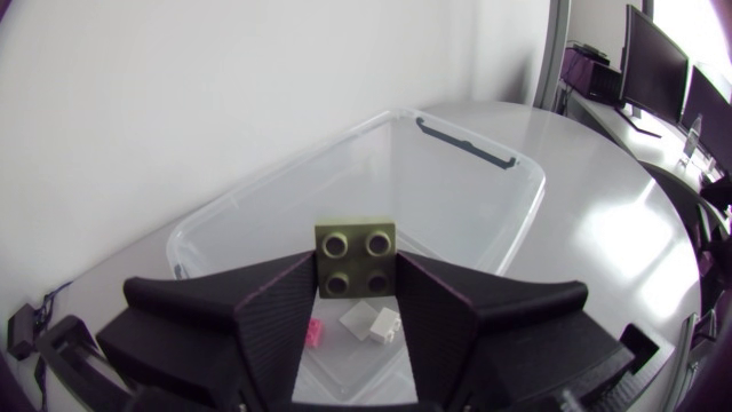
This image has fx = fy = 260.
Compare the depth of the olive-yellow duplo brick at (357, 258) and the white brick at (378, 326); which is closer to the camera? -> the olive-yellow duplo brick
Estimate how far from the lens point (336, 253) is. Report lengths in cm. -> 10 cm
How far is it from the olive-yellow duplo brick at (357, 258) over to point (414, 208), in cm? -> 25 cm
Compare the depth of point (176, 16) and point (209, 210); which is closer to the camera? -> point (209, 210)
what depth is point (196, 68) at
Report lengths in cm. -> 33 cm
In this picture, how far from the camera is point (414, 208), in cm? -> 34 cm
